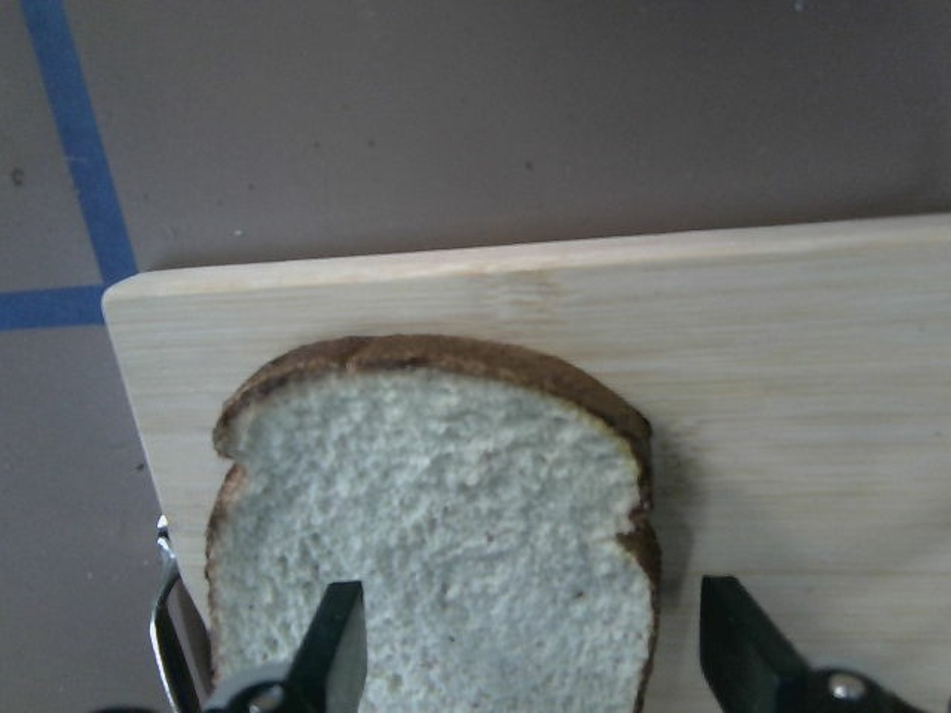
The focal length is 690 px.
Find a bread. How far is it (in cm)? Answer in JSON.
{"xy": [467, 476], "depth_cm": 13.6}
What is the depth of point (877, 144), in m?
0.130
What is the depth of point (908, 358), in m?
0.130
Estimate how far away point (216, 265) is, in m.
0.160
